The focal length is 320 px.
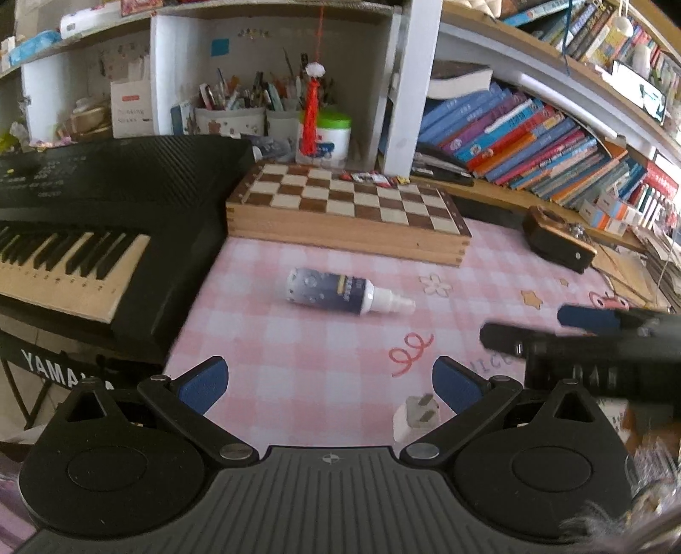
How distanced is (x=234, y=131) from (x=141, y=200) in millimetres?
276

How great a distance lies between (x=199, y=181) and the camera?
35.9cm

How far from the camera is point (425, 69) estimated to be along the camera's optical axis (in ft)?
1.101

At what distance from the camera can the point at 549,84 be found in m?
0.420

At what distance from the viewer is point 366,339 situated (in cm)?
27.1

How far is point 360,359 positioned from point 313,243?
0.151m

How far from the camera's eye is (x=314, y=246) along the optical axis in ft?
1.186

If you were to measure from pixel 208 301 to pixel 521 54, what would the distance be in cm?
62.1

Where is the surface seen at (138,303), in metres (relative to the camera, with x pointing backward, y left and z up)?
(-0.250, 0.172, -0.018)

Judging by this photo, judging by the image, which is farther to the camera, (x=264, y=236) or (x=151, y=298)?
(x=264, y=236)

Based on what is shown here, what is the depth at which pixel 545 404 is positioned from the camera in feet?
0.223

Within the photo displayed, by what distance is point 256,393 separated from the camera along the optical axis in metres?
0.220

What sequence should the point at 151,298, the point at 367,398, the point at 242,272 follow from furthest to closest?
1. the point at 242,272
2. the point at 151,298
3. the point at 367,398

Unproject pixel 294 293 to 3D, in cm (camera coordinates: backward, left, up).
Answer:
(-27.6, 3.0, -0.8)

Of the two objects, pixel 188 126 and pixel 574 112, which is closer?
pixel 574 112

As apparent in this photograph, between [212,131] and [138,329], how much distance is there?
43.9 centimetres

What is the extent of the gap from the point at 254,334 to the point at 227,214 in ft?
0.504

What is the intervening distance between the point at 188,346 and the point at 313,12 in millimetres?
585

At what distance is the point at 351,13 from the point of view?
1.288 ft

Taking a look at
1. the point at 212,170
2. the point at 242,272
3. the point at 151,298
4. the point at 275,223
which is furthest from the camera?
the point at 212,170

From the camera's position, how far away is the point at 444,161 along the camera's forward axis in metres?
0.465

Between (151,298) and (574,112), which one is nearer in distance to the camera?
(151,298)

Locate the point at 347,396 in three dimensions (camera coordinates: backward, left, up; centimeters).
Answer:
(-22.8, -1.4, -8.4)
